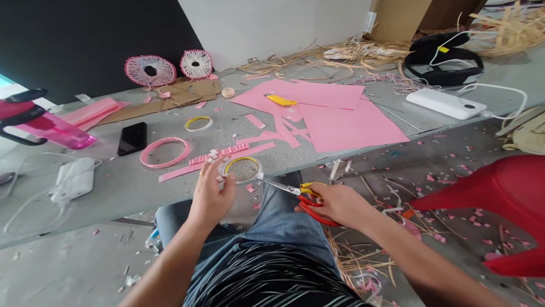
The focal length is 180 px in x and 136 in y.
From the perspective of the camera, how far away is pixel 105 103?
30.28 inches

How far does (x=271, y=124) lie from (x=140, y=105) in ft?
2.00

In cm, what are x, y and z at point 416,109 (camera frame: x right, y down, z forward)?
(40.0, -16.3, 46.8)

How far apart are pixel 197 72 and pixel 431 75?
2.940ft

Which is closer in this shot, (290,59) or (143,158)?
(143,158)

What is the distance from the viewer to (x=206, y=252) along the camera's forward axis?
0.55m

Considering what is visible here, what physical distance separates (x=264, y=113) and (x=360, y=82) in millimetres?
371

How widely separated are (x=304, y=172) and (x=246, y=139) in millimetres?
946

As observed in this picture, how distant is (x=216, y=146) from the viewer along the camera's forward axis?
48.1 centimetres

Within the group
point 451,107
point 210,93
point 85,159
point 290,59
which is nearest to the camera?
point 451,107

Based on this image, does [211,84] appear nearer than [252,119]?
No

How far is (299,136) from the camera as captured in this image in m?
0.45

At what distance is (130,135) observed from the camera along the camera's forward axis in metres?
0.58

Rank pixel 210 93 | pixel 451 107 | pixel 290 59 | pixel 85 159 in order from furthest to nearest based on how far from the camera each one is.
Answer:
pixel 290 59 → pixel 210 93 → pixel 85 159 → pixel 451 107

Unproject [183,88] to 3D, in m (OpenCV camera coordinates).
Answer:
(-0.401, -0.388, 0.760)

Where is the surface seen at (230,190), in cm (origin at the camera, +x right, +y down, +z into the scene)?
(-7.0, 8.2, 30.8)

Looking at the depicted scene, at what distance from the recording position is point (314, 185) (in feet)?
1.14

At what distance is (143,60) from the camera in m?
0.71

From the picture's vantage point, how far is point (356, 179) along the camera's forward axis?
1.22m

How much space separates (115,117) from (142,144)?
31.2 centimetres

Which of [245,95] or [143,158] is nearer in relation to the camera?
[143,158]

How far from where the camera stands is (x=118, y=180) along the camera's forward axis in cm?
46.4

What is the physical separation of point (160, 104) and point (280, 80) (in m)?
0.51
